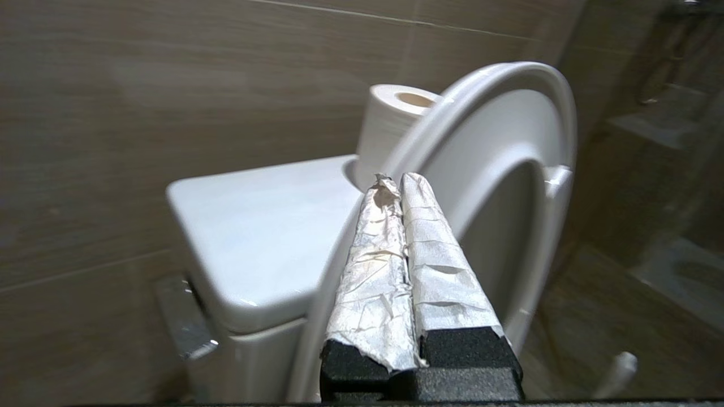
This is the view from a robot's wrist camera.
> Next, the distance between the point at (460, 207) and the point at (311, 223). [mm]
135
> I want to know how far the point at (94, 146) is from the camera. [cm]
37.8
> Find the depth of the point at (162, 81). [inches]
14.9
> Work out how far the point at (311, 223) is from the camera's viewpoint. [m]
0.331
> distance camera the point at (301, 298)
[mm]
263
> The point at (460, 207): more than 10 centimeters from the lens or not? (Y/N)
Y.
